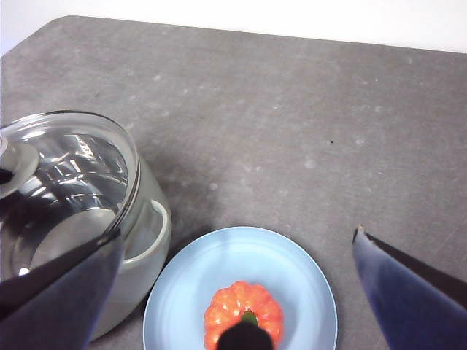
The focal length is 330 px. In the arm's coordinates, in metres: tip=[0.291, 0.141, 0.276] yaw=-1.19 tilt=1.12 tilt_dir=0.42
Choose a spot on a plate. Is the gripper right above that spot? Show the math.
Plate: at (190, 292)
Where the gripper would land: (248, 318)
Gap right in the image ≈ -0.072 m
Gap up in the image ≈ 0.086 m
Image right, in the arm's axes = (cos(yaw), sin(yaw)) = (cos(-1.19), sin(-1.19)) = (0.372, -0.928)
Image up, in the arm's axes = (-sin(yaw), cos(yaw)) = (0.928, 0.372)
Move = gap right × image right + gap up × image up = -0.072 × (0.372, -0.928) + 0.086 × (0.928, 0.372) = (0.053, 0.099) m
Goal = tip + move = (0.291, 0.141) + (0.053, 0.099) = (0.344, 0.240) m
Length of the move = √(0.053² + 0.099²) = 0.112 m
Lined up (within 0.02 m)? 0.112 ≥ 0.02, so no
